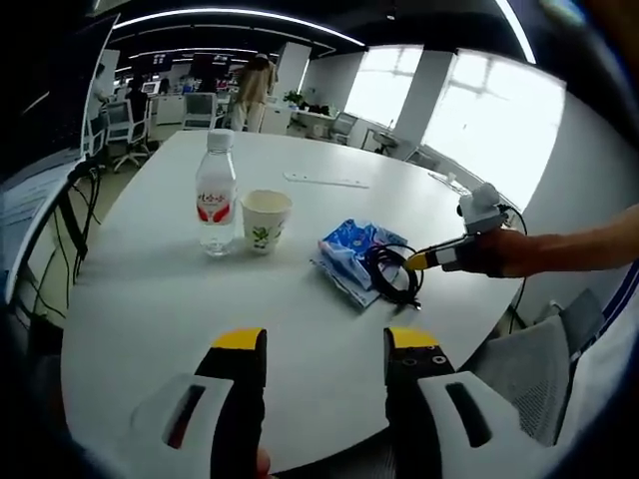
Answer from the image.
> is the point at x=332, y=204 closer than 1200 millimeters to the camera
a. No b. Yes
b. Yes
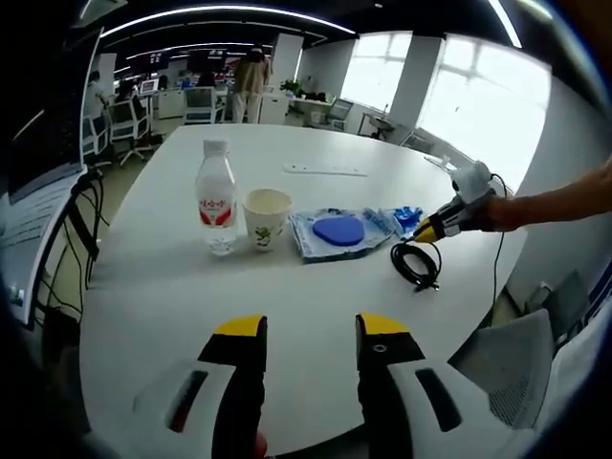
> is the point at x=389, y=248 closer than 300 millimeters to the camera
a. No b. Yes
a. No
